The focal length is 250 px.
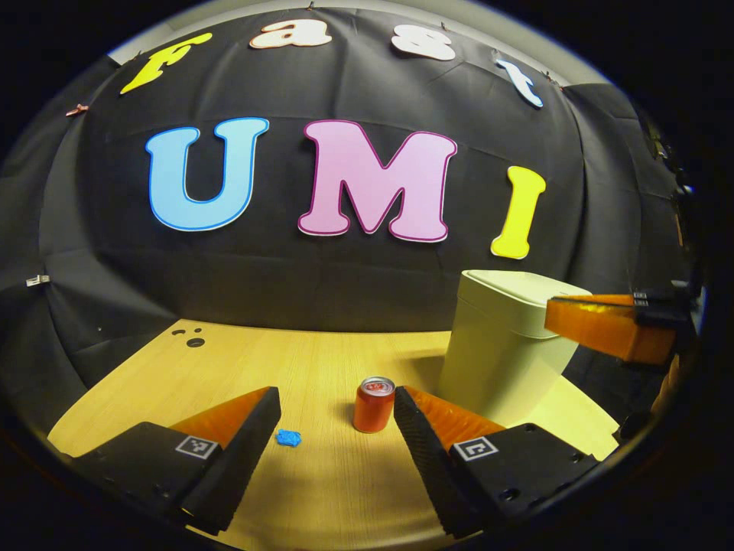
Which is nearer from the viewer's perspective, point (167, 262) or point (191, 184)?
point (191, 184)

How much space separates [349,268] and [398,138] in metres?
0.382

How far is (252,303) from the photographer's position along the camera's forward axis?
23.84 inches

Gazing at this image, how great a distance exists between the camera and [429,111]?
476mm

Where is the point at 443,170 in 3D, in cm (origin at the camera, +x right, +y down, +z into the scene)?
(19.3, -28.8, 52.7)

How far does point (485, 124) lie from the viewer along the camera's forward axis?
1.609 ft

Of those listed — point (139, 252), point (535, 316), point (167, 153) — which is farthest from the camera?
point (139, 252)

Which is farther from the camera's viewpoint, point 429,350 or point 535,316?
point 429,350

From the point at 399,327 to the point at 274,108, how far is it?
744 millimetres

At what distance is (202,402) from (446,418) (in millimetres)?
451

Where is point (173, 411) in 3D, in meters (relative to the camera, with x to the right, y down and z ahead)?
(-0.342, 0.284, 0.274)

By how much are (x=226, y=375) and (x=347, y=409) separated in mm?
274

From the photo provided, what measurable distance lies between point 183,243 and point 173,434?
0.609 meters

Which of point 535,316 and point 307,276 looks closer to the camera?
point 535,316

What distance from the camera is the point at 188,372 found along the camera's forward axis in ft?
1.308

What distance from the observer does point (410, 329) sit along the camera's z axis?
27.79 inches

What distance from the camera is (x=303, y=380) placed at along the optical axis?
18.28 inches

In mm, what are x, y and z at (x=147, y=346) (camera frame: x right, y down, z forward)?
(-585, 216, 438)

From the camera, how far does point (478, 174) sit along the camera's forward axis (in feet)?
1.774

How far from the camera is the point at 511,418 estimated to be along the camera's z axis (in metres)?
0.305

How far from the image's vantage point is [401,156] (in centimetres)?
50.4

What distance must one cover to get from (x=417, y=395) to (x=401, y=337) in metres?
0.586

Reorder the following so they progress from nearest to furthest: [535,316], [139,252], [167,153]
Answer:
[535,316], [167,153], [139,252]
